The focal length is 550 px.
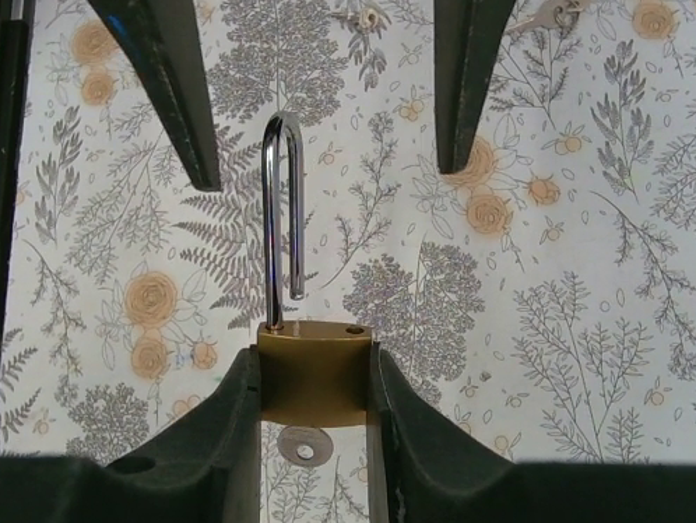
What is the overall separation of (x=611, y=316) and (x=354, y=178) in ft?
0.619

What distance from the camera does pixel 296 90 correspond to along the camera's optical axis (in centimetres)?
40.5

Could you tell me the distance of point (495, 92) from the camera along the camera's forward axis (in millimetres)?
388

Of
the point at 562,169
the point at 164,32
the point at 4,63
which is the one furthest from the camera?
the point at 4,63

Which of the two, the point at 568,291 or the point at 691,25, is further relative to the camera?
the point at 691,25

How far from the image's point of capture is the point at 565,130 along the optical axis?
37.7cm

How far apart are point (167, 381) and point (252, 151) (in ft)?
0.564

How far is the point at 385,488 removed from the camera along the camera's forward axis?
8.8 centimetres

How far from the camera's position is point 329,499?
0.338 meters

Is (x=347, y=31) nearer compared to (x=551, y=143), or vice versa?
(x=551, y=143)

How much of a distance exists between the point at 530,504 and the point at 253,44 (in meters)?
0.429

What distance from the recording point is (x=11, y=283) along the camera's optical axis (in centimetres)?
39.3

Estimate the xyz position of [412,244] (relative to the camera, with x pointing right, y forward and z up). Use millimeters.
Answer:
(43, 370, 11)

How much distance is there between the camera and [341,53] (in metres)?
0.407

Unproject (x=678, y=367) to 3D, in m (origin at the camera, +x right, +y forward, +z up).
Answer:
(0.201, 0.336, -0.064)

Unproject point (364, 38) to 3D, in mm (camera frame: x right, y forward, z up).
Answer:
(11, 408, 162)

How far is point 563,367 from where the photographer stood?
34.2cm

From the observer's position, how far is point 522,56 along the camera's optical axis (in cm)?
39.2

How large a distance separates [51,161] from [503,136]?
33.4 cm

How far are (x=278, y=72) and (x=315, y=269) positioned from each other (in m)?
0.152

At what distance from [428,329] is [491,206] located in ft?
0.302

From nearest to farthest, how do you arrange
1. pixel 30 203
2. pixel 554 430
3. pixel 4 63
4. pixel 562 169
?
1. pixel 554 430
2. pixel 562 169
3. pixel 30 203
4. pixel 4 63

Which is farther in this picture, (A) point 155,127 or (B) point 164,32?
(A) point 155,127
